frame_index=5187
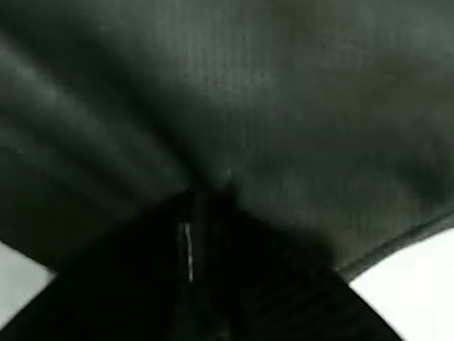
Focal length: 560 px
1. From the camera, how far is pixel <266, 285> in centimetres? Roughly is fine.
~10 centimetres.
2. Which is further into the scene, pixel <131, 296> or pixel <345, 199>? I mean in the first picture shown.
Pixel <345, 199>.
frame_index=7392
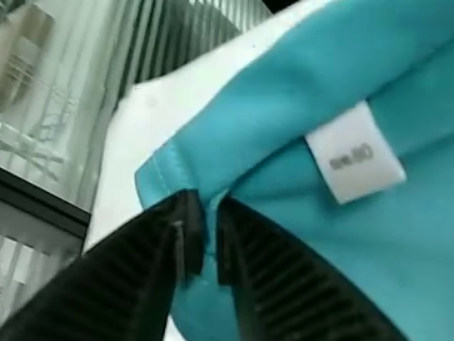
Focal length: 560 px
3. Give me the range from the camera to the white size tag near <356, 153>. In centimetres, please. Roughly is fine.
~13 centimetres.
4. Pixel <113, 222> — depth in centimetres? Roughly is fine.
~66 centimetres.
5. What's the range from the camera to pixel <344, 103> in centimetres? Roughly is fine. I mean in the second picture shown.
~13 centimetres.
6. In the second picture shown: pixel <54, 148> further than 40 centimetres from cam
Yep.
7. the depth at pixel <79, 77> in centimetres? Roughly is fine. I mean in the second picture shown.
~88 centimetres.
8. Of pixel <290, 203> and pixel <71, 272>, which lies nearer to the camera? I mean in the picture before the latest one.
Pixel <71, 272>.
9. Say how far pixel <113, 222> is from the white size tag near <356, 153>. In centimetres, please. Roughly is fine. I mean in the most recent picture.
~56 centimetres.
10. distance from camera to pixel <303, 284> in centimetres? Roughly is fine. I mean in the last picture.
~10 centimetres.
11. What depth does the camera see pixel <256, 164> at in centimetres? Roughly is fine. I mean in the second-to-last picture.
~13 centimetres.
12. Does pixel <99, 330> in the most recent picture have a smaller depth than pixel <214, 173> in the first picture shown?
Yep.
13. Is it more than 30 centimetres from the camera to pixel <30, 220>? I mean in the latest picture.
Yep.
